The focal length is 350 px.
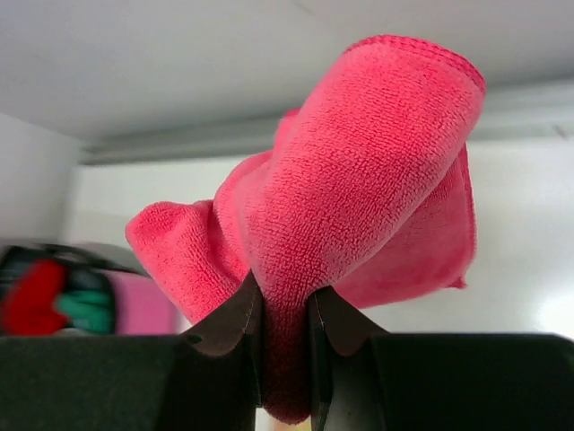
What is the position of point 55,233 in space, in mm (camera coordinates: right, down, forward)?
(-580, 34, 850)

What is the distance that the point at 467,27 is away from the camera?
0.280m

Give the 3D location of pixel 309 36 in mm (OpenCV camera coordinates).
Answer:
(15, -169, 324)

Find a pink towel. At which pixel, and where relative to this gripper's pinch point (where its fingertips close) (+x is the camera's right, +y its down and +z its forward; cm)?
(359, 180), offset (2.4, -3.5, -3.2)

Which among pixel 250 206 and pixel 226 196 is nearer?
pixel 250 206

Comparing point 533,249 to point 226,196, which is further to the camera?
point 533,249

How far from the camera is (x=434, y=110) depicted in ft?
0.394

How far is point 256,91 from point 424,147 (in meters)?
0.367

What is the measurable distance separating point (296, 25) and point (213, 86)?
17.6cm

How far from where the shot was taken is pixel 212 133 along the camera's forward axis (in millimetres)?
580

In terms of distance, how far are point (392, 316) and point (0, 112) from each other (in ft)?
2.861

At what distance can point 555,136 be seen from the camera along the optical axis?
31.3cm

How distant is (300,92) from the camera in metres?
0.430

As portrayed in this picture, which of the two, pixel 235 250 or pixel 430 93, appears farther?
pixel 235 250

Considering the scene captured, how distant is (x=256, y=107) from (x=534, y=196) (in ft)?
1.143

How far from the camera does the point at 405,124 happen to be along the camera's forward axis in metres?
0.119

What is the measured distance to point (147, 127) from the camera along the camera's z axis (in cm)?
64.9

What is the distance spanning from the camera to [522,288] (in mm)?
299
